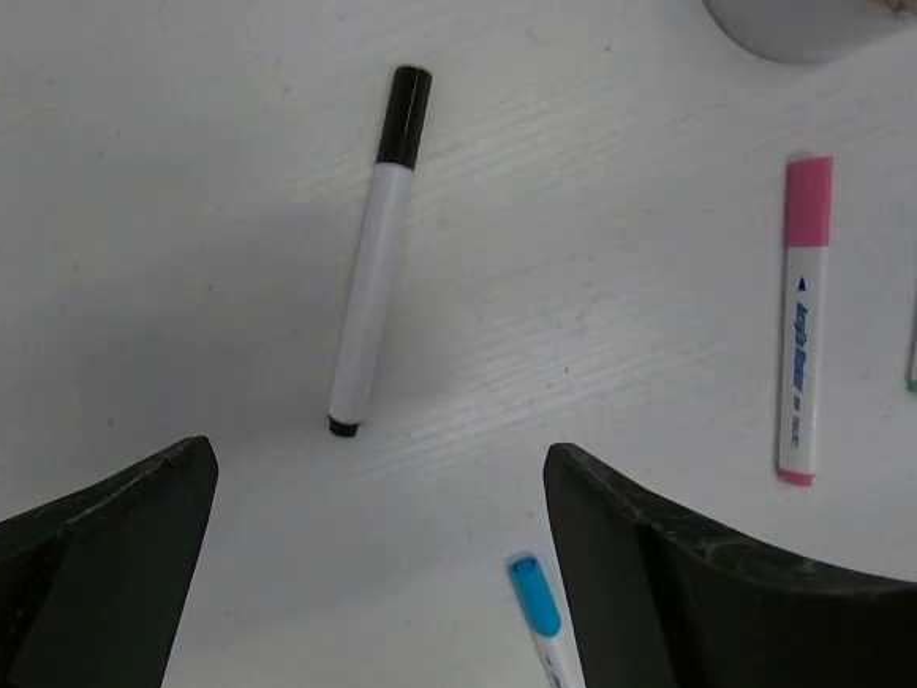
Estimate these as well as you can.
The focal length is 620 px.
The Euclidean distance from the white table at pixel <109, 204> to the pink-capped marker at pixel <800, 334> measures 0.25 m.
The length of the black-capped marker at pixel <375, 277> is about 0.12 m.
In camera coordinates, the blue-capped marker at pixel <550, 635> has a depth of 0.25 m.
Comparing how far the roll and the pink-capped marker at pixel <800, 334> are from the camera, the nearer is the roll.
